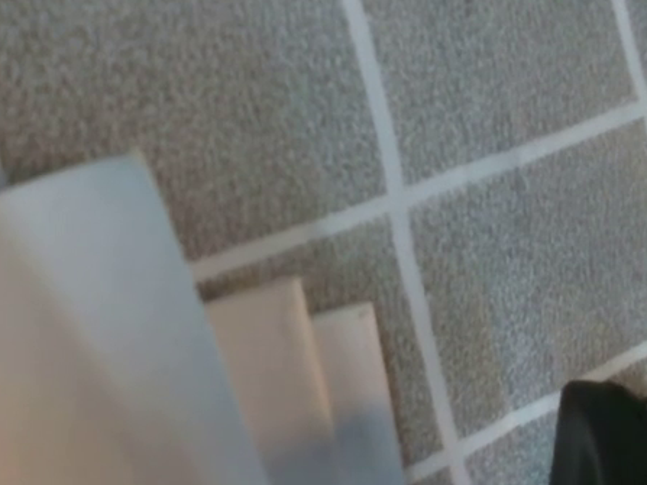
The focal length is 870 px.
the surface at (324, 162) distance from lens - 11.5 centimetres
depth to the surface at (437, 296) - 12.4 centimetres
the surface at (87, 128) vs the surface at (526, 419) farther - the surface at (526, 419)
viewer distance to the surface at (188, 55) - 10.6 centimetres
